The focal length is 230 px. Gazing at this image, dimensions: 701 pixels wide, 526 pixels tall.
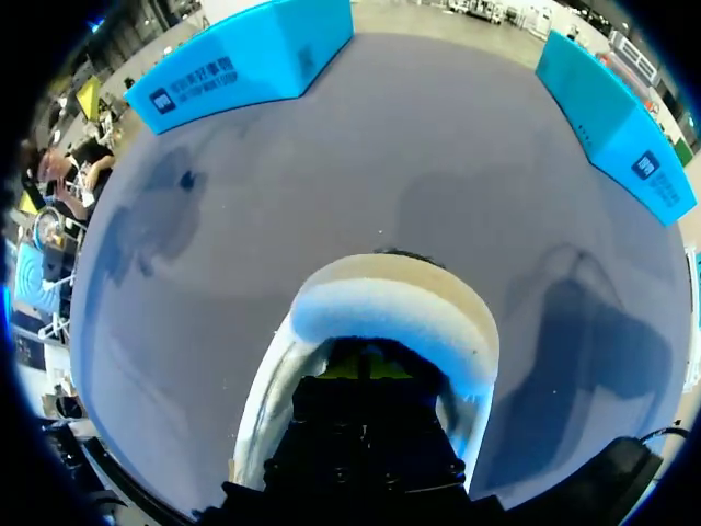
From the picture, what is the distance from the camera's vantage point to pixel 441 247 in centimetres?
16.0

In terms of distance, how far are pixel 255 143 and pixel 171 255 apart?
151 millimetres

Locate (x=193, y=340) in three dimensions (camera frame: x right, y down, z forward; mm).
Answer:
(-149, 61, 151)

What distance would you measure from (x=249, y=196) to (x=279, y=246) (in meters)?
0.065

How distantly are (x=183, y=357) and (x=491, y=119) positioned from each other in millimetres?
402

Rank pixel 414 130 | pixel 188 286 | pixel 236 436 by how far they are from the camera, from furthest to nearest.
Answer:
1. pixel 414 130
2. pixel 188 286
3. pixel 236 436

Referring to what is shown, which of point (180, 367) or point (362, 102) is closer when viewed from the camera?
point (180, 367)

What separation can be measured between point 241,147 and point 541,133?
369 mm

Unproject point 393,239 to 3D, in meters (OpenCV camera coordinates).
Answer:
(0.020, -0.021, 0.163)

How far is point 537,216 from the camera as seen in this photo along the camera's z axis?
0.162 metres

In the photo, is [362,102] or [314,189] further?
[362,102]

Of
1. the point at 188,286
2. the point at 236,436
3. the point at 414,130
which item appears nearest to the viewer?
the point at 236,436

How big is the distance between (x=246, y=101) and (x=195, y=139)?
0.094 meters

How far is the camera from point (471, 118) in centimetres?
19.7

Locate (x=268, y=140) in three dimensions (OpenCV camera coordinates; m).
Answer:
(-0.103, -0.137, 0.203)

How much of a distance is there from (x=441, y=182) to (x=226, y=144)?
24.8 centimetres

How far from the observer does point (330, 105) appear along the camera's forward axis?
0.212m

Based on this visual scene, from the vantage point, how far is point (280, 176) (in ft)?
0.611

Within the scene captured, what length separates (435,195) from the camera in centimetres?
17.1

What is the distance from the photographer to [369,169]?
18.1 cm

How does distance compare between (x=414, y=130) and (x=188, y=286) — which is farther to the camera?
(x=414, y=130)

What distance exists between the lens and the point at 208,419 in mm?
131

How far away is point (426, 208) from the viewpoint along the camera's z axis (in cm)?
16.8
